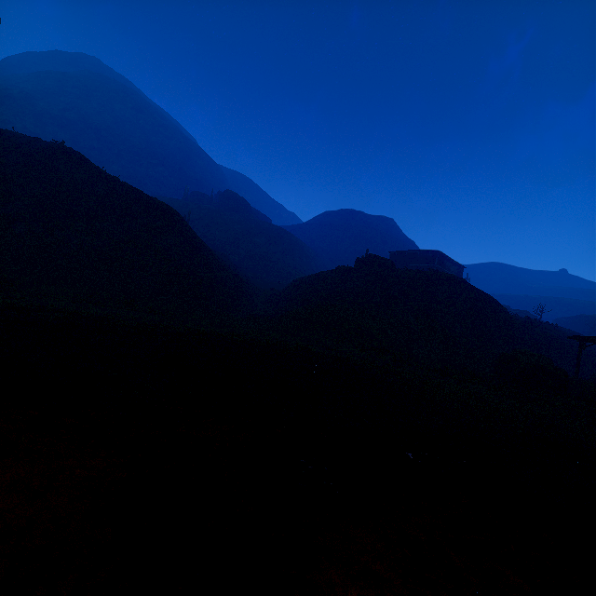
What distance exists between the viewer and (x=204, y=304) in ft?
81.9

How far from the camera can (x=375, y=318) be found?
78.6 feet

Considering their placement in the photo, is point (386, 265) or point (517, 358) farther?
point (386, 265)

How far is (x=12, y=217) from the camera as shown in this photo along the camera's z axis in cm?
1964

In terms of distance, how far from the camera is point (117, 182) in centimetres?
2836

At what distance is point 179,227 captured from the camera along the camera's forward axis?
27891 millimetres

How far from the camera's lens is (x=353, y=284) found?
29.7 meters

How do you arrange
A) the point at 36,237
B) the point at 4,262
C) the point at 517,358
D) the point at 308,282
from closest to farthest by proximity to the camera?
the point at 517,358 < the point at 4,262 < the point at 36,237 < the point at 308,282

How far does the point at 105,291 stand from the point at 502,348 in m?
29.9

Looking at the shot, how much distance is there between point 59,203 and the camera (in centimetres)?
2238

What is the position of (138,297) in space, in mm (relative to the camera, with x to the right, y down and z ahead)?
(-11196, -33, 20891)

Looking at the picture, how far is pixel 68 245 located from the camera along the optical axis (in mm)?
20531

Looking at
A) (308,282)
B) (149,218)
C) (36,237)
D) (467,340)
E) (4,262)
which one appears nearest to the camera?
(4,262)

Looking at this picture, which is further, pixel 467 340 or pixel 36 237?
pixel 467 340

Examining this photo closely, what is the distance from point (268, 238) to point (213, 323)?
47.2 metres

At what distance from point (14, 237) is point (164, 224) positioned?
1011 cm

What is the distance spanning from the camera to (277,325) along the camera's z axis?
21.4 m

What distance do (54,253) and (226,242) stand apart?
3878 cm

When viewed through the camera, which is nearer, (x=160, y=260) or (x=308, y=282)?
(x=160, y=260)

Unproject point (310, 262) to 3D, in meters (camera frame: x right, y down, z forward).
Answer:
(2.84, -8.09, 67.25)

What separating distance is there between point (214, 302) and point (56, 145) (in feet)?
69.7

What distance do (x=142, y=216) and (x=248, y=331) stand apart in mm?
15950

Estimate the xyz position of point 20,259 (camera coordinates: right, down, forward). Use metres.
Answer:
(-16.98, -2.36, 18.20)
